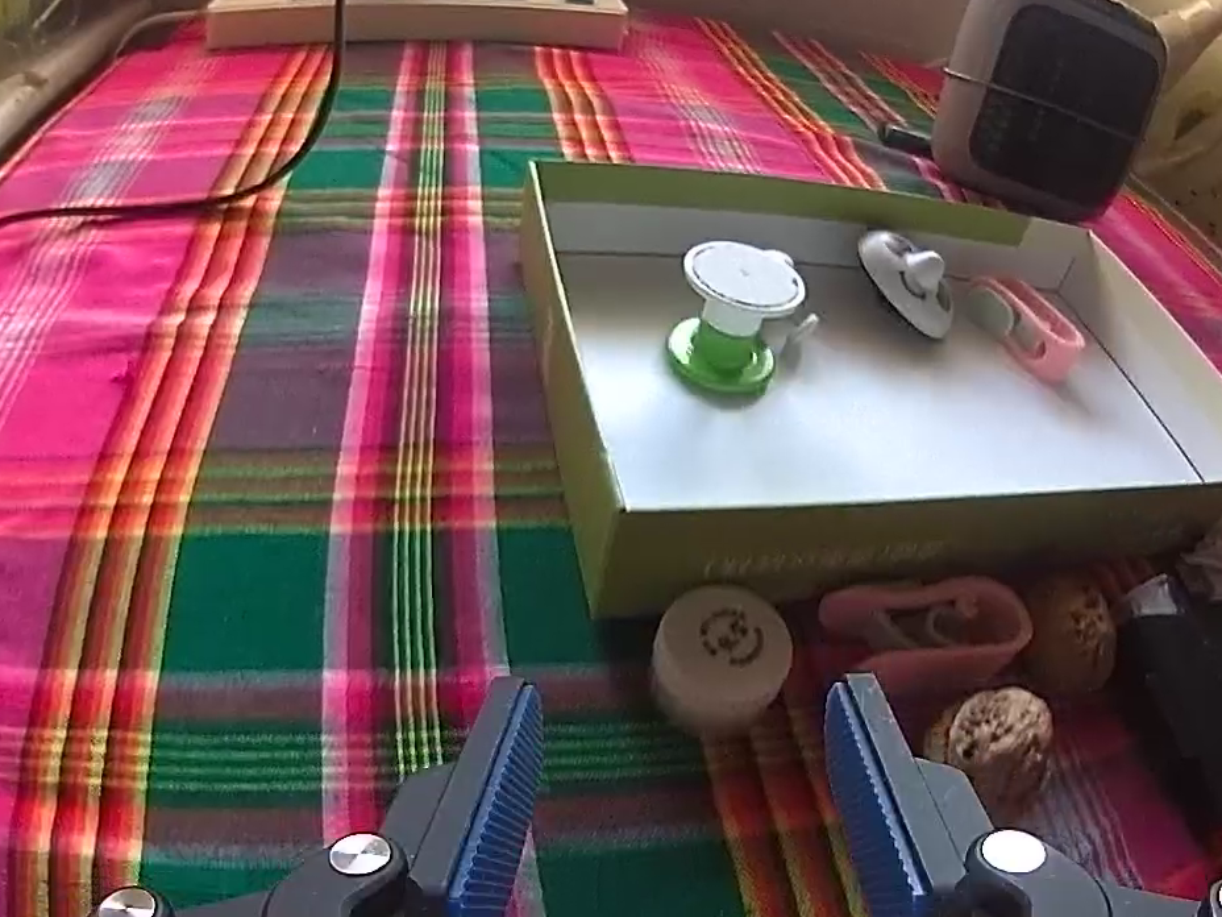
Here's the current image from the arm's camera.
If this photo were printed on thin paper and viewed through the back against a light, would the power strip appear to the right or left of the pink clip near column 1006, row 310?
Right

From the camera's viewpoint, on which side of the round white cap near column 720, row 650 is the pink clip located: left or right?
Right

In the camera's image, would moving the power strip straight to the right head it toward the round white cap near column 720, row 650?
Yes

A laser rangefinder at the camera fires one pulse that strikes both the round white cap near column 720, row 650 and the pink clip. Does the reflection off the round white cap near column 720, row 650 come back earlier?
Yes

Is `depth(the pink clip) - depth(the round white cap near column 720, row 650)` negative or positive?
Positive

